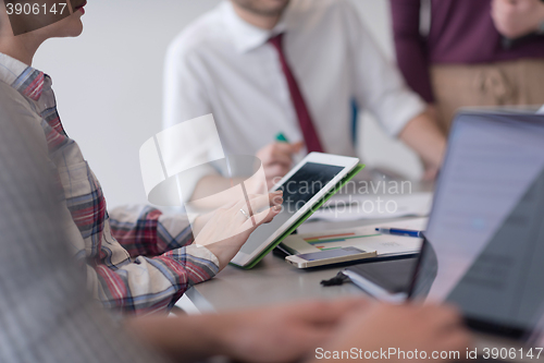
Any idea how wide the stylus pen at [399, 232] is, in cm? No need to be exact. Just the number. 1
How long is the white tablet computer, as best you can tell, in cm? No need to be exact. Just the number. 23
